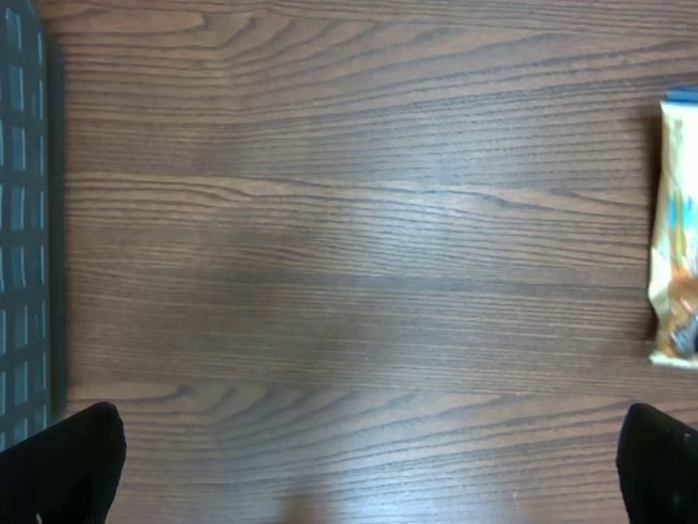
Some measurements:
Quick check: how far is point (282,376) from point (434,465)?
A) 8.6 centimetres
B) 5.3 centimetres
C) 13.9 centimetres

C)

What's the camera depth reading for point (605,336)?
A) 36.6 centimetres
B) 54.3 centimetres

A)

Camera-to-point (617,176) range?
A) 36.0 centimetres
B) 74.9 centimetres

A)

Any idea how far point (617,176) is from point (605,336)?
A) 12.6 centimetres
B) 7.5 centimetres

A)

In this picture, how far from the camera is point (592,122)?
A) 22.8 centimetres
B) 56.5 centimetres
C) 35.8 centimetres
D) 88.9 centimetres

C)

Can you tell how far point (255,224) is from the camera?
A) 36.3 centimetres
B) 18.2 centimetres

A)

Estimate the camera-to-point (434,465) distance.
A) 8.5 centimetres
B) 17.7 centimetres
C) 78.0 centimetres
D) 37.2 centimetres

D)

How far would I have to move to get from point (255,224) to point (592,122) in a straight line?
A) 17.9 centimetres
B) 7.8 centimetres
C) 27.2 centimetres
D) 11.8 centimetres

C)

